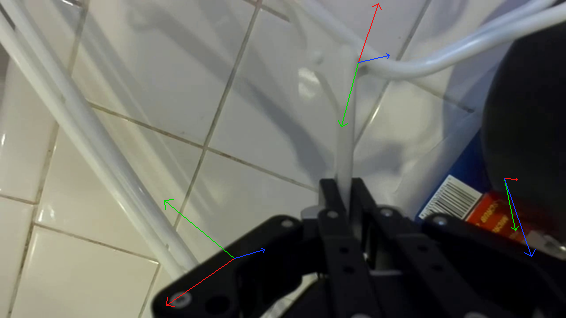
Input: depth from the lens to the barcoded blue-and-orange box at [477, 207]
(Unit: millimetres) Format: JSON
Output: {"answer_mm": 242}
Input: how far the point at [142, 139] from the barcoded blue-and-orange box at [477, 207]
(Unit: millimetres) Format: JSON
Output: {"answer_mm": 260}
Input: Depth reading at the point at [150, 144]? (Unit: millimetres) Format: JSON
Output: {"answer_mm": 253}
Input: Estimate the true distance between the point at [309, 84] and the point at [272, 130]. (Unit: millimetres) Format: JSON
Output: {"answer_mm": 46}
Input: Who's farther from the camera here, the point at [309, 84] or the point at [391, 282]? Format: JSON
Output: {"answer": "point at [309, 84]"}
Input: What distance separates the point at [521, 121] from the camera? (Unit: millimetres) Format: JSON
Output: {"answer_mm": 170}
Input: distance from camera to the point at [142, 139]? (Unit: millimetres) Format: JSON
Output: {"answer_mm": 251}
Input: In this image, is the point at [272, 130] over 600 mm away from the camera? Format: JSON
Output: {"answer": false}
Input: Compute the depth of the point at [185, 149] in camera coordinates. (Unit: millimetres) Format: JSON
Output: {"answer_mm": 257}
